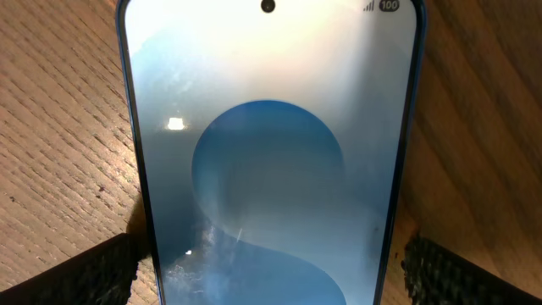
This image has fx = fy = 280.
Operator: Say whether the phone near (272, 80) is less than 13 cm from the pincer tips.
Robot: yes
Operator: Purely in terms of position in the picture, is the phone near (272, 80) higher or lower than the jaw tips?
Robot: higher
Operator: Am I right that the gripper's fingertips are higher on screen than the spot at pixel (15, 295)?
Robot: yes
